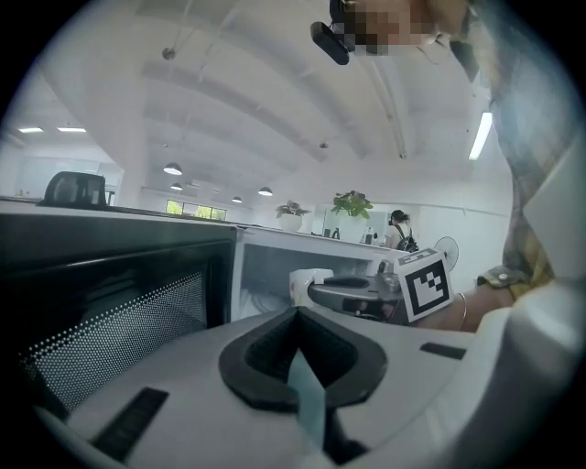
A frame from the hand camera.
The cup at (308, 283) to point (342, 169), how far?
4.52 m.
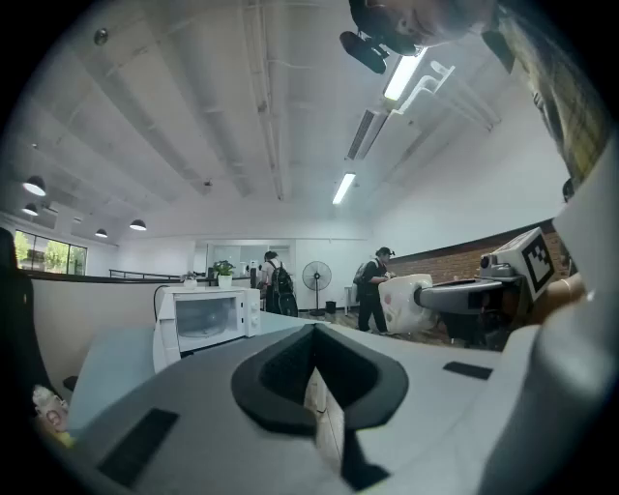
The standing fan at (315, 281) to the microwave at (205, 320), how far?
3.58 m.
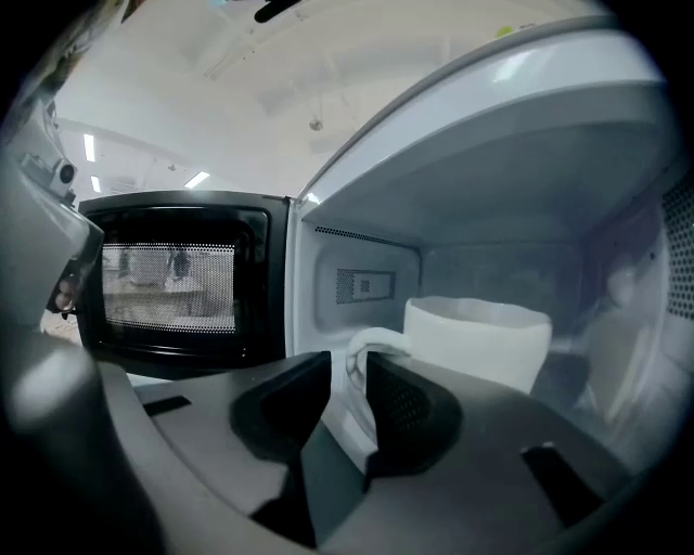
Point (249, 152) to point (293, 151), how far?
1.01 m.
